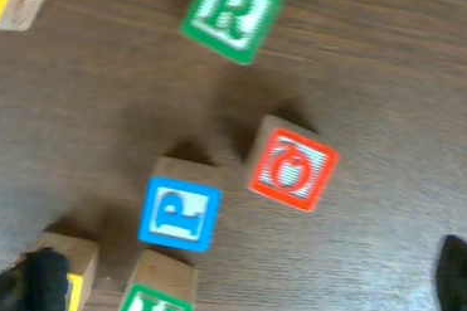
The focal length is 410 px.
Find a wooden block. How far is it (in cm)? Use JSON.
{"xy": [292, 161], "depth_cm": 17.4}
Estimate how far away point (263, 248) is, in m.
0.215
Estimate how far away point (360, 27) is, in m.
0.196
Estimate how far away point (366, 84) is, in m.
0.202
